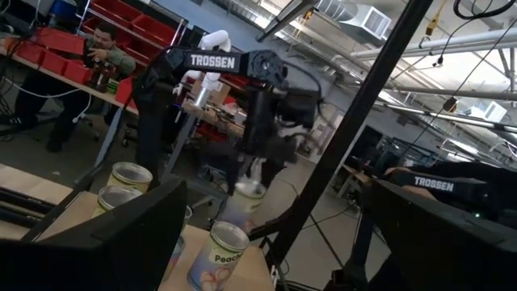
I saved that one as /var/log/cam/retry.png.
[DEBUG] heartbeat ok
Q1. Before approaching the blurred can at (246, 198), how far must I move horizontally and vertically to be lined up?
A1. Roughly 1.5 inches left and 8.0 inches down.

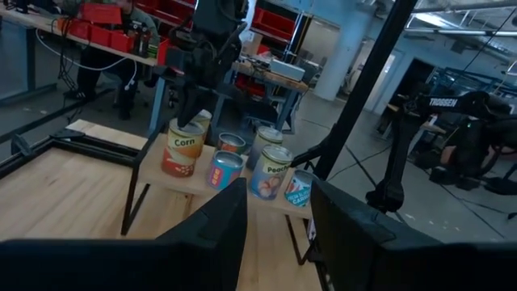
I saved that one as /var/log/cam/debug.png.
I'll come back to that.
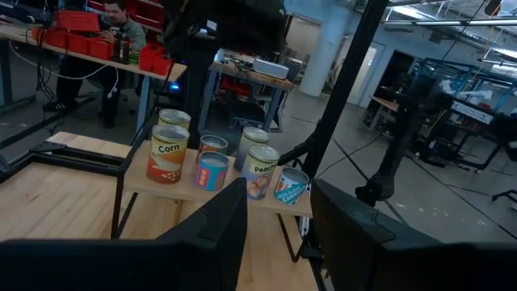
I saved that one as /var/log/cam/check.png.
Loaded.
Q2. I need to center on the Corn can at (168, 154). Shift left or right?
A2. I'm going with left.

